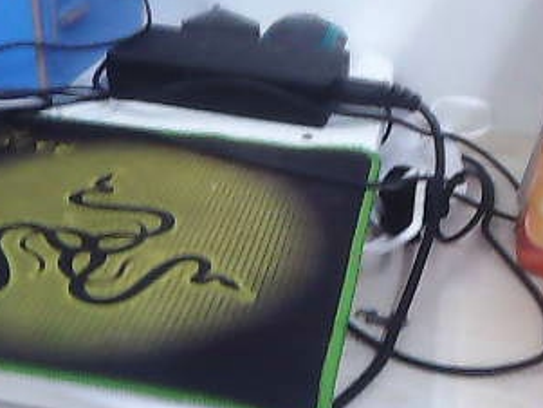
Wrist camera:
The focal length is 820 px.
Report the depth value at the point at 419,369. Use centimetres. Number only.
43.0

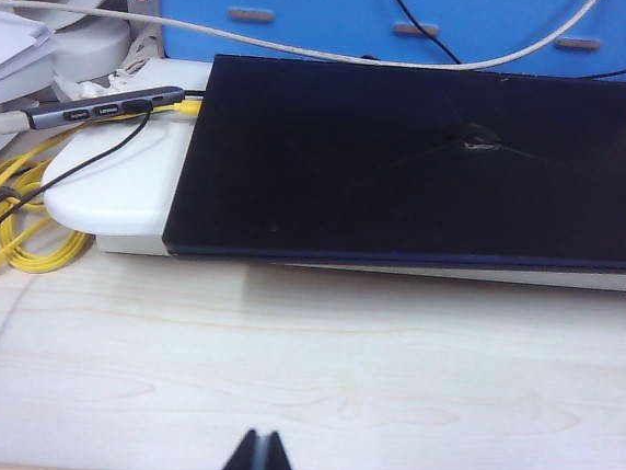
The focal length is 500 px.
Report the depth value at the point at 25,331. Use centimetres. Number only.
26.6

